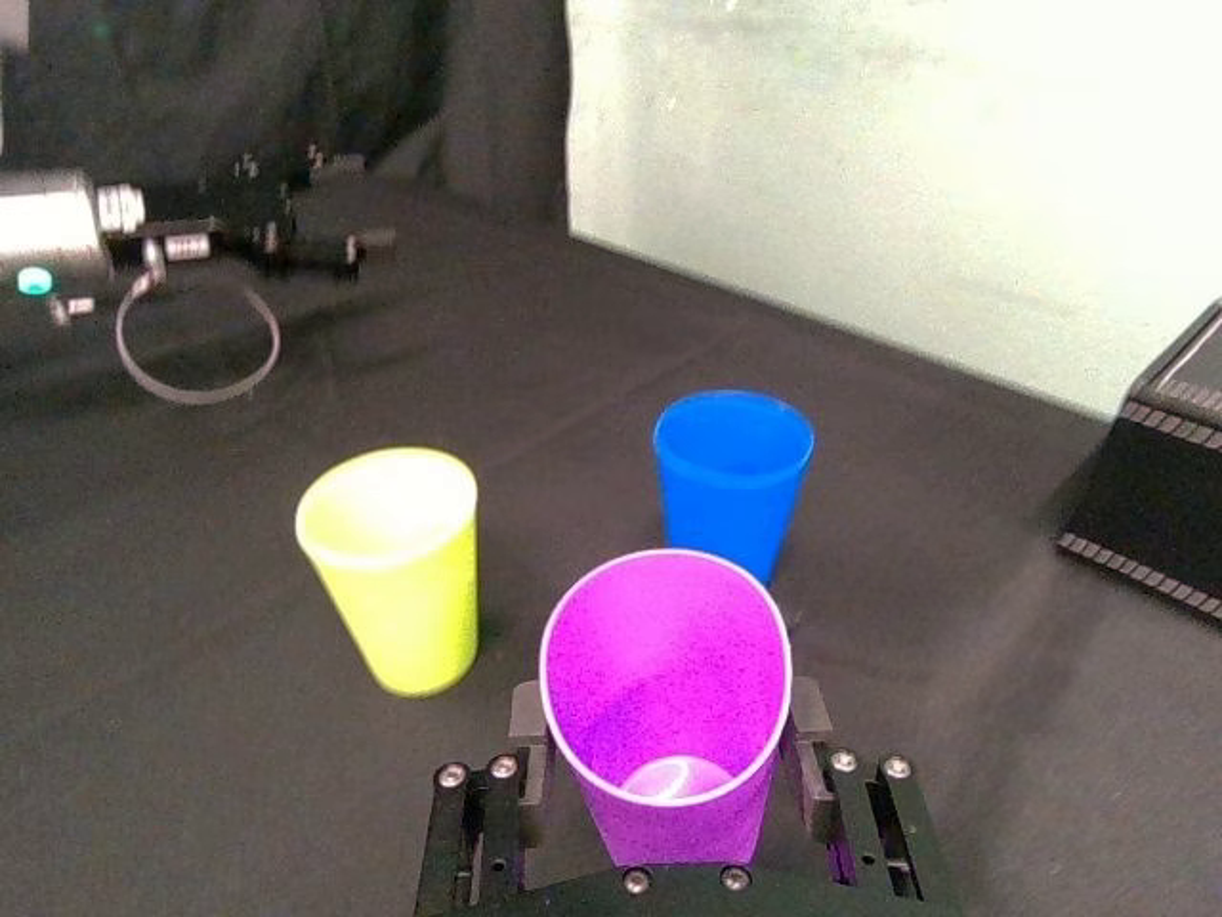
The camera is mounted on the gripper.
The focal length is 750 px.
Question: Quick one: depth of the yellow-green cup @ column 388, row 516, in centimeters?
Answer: around 29.7 cm

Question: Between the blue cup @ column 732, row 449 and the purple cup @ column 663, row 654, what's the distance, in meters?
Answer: around 0.167 m

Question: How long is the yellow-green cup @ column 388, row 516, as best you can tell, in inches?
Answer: around 3.8 in

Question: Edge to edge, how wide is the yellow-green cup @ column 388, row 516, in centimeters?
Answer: around 5.4 cm

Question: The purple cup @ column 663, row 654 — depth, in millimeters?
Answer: around 192 mm

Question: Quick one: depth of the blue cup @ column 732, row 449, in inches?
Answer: around 13.5 in

